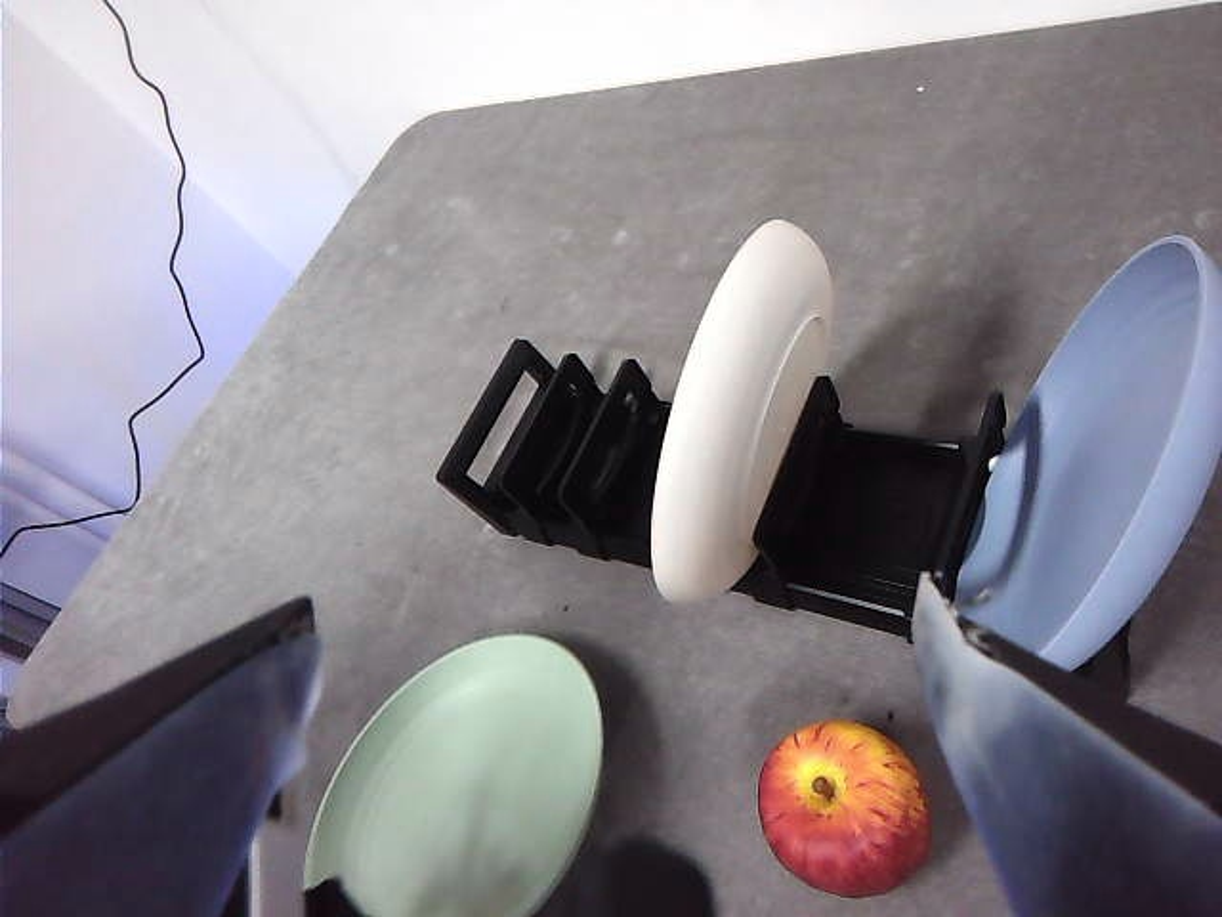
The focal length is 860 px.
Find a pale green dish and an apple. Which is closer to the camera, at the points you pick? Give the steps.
Pale green dish: pixel (455, 807), depth: about 51.4 cm
Apple: pixel (842, 797), depth: about 37.0 cm
Depths: 37.0 < 51.4
Closer to the camera: apple
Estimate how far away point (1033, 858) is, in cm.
10.2
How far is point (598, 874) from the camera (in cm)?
46.0
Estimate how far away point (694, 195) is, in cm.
73.1
